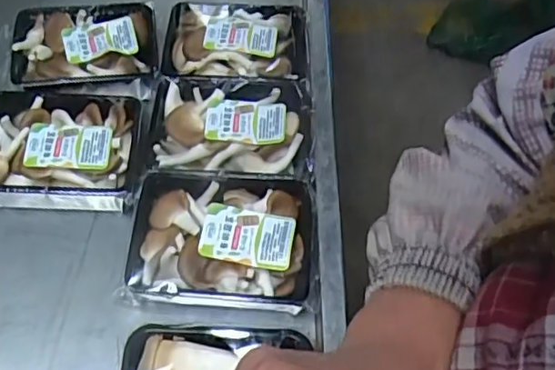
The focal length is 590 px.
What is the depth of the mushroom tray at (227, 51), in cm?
69.4
